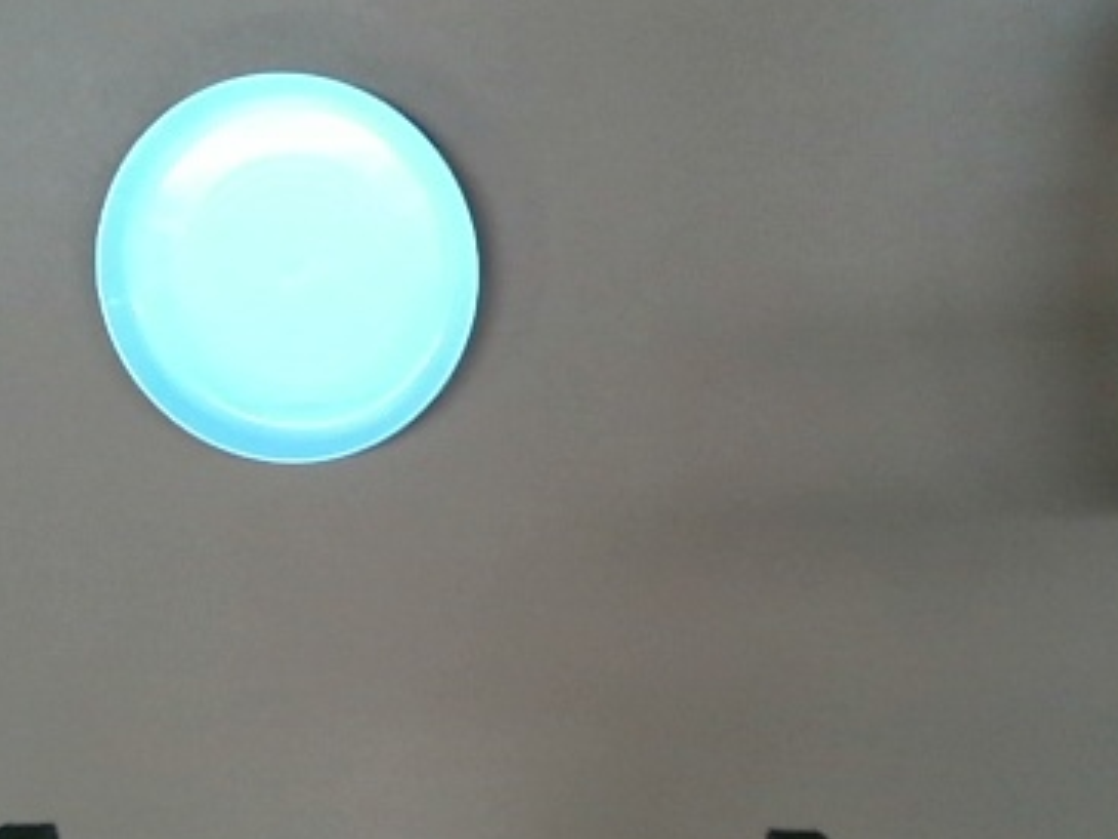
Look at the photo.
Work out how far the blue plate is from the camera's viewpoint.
Close to 0.574 meters.
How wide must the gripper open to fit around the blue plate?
roughly 0.183 meters
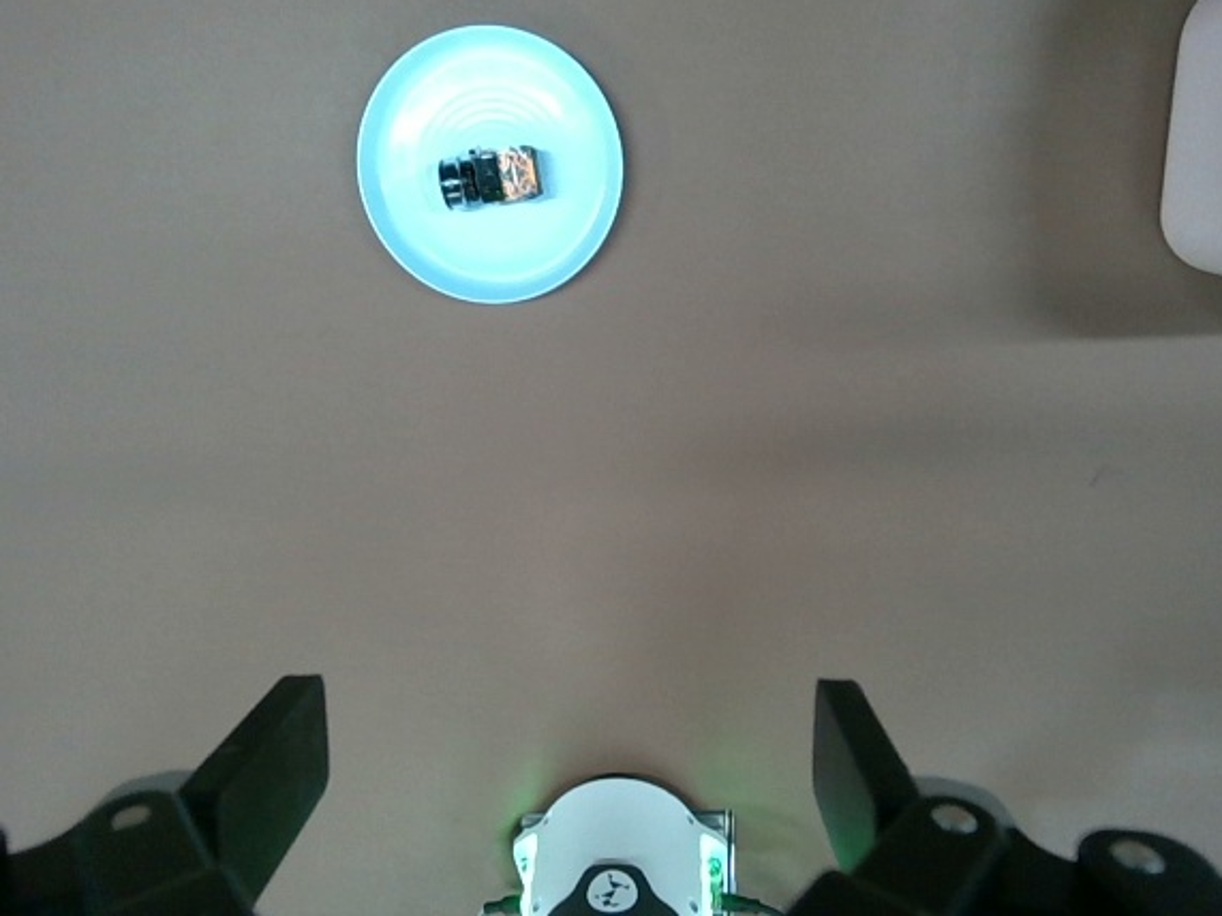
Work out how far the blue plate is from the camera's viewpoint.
Close to 0.565 meters.
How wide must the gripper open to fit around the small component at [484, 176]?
roughly 0.034 meters
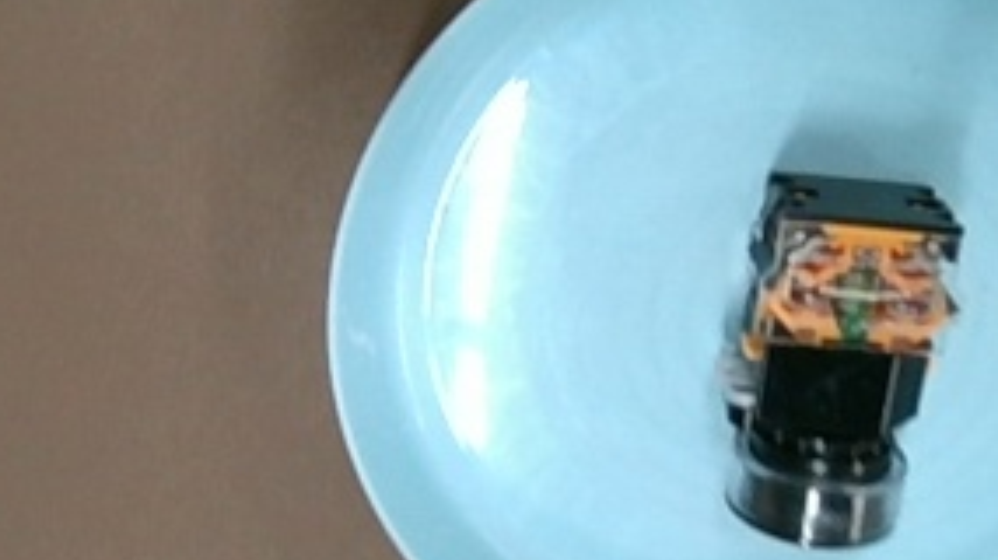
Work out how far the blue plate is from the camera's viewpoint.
Close to 0.245 meters.
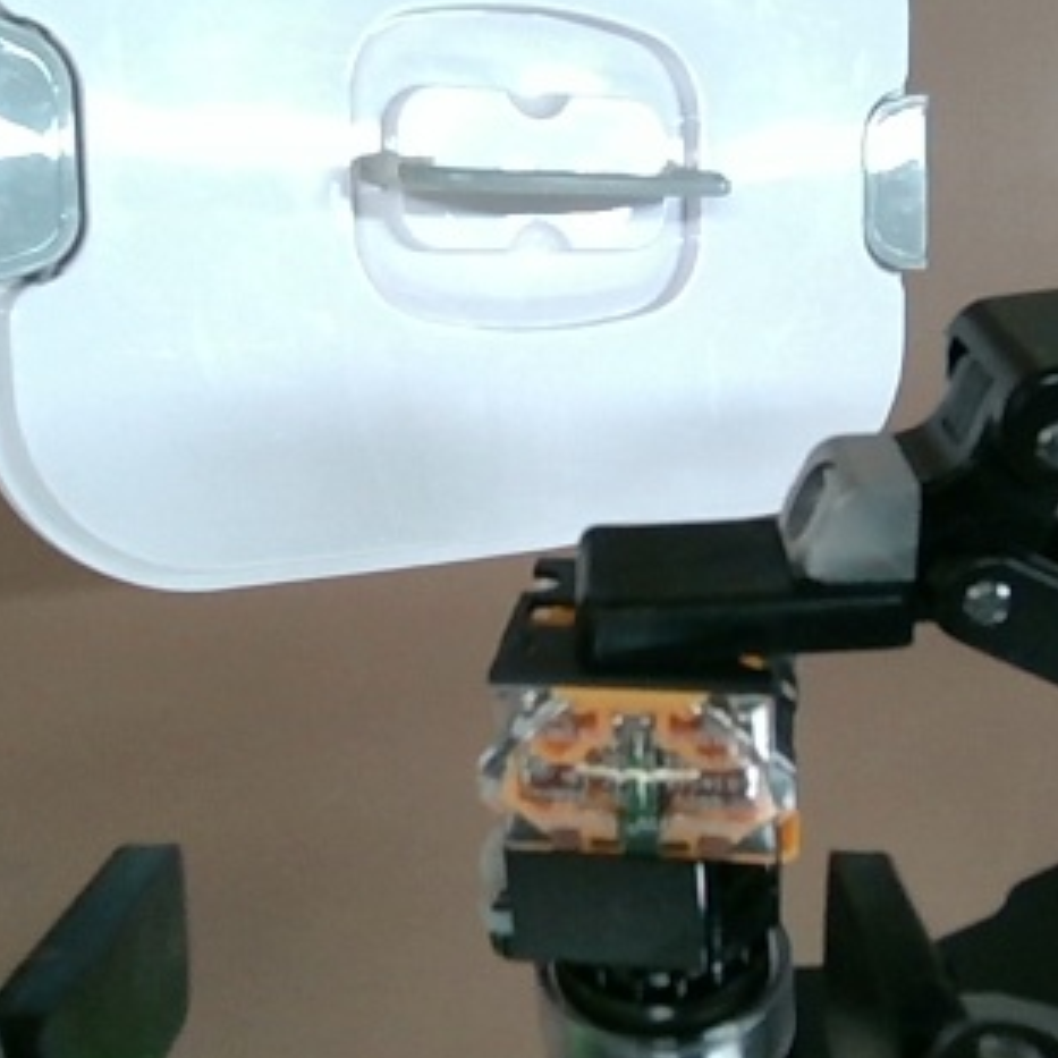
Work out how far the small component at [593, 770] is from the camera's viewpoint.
Close to 0.149 meters.
